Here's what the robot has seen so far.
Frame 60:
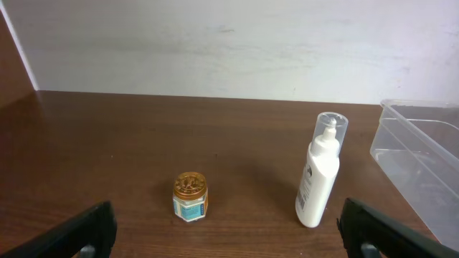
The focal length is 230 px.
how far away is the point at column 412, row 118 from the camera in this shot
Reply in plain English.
It's roughly 385 mm from the lens.

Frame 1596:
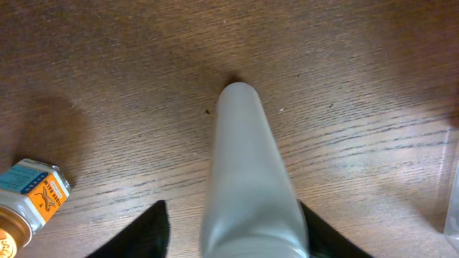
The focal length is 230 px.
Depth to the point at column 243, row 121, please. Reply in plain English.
Maybe 100 mm.

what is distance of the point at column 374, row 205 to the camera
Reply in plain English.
Looks like 190 mm.

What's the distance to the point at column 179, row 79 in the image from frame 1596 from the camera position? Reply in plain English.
142 mm, roughly.

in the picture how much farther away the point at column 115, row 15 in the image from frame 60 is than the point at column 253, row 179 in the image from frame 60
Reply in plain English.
That's about 190 mm.

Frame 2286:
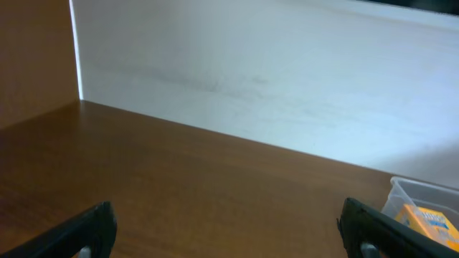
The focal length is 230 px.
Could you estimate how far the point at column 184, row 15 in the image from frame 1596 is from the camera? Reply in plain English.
Looks like 126 mm.

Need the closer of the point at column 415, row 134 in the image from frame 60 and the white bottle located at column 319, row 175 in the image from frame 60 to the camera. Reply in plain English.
The white bottle located at column 319, row 175 in the image from frame 60, it seems.

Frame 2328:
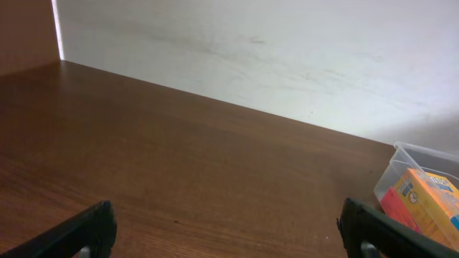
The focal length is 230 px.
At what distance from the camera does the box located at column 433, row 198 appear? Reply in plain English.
Roughly 300 mm from the viewpoint.

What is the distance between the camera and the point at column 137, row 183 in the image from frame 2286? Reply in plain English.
That's 430 mm.

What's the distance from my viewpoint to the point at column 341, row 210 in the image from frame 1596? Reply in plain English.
The camera is 191 mm from the point at column 341, row 210 in the image from frame 1596.

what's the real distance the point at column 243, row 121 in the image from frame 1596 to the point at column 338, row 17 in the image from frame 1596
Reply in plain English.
About 83 mm.

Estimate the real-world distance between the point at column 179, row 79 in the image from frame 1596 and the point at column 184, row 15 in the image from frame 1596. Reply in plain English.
roughly 36 mm

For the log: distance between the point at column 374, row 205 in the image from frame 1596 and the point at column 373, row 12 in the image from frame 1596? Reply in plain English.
That's roughly 148 mm.

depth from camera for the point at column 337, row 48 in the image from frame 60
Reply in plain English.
The camera is 562 mm from the point at column 337, row 48 in the image from frame 60.

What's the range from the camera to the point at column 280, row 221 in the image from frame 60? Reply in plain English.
Estimated at 294 mm.

